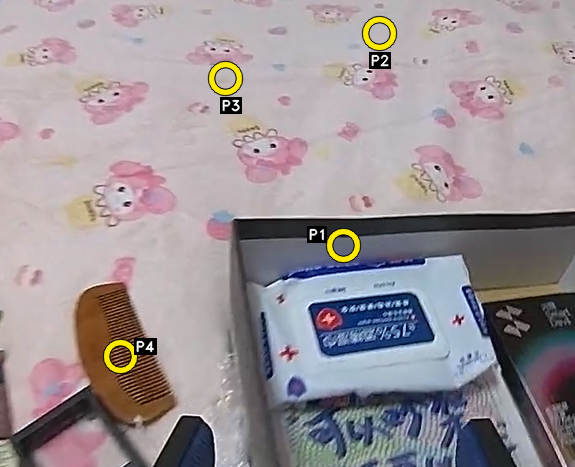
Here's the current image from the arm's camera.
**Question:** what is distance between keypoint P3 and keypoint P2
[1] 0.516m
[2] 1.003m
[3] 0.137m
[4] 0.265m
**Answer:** [4]

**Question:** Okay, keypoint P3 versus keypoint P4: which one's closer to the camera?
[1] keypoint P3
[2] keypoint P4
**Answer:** [2]

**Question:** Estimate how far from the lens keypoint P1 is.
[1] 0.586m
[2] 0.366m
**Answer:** [2]

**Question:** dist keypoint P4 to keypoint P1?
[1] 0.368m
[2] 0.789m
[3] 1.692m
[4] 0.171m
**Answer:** [4]

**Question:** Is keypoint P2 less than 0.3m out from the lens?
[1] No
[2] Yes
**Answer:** [1]

